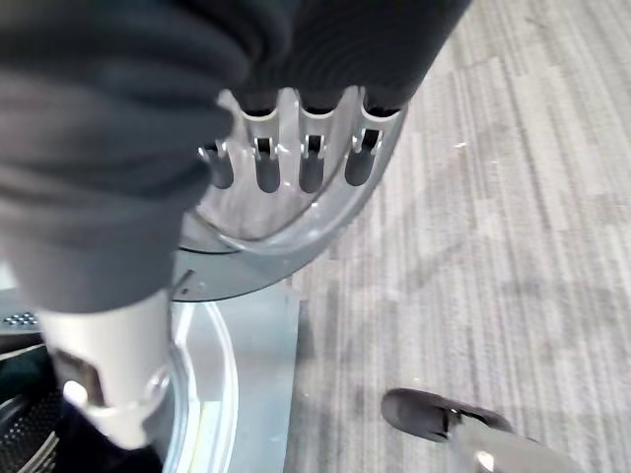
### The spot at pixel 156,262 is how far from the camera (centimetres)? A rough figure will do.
7 centimetres

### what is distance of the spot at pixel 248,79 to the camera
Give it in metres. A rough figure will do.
0.07 metres

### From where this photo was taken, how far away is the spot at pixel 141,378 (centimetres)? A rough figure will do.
9 centimetres

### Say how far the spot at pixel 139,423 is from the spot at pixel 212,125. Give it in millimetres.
97 millimetres

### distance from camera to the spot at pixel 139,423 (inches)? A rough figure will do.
4 inches

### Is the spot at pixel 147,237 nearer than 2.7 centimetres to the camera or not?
no

